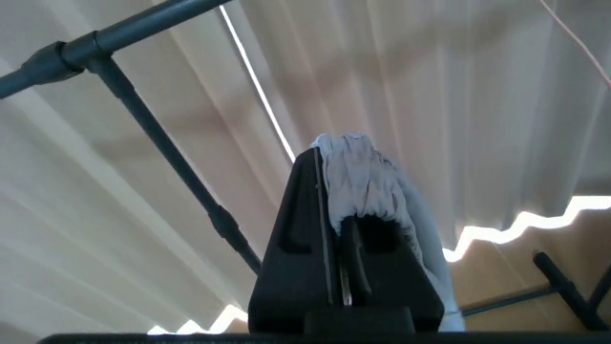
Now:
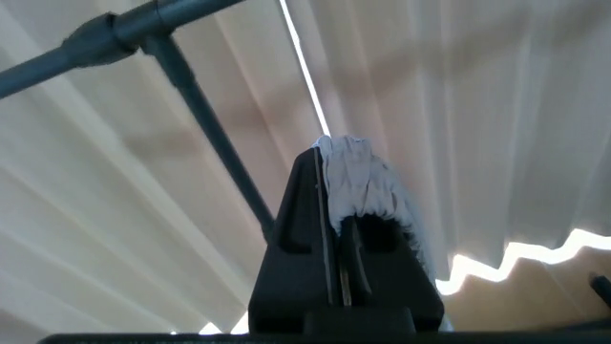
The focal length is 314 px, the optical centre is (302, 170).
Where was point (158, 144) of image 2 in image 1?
[125, 148]
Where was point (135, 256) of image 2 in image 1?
[111, 255]
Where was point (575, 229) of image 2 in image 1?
[522, 212]
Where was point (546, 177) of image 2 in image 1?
[485, 164]
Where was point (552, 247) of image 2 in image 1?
[501, 229]
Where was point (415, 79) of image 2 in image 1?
[354, 81]
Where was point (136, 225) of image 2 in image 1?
[110, 225]
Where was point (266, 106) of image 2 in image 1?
[223, 109]
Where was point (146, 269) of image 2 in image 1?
[123, 268]
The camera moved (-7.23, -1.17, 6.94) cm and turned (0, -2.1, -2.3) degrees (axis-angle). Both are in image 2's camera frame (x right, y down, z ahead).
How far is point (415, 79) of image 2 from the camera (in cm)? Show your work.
Match in image 1: (354, 81)
Lens distortion: small
Without the rotation = (354, 81) rotated by (0, 2.1, 2.3) degrees = (369, 83)
Disparity in x = 369 - 415 = -46 px
Pixels from centre = 369 - 302 = 67 px
Depth = (focal length * move right - pixels from centre * move ahead) / disparity = (314 * (-7.23) - 67 * 6.94) / (-46) = (-2270.22 - 464.98) / (-46) = -2735.2 / (-46) = 59.5 cm
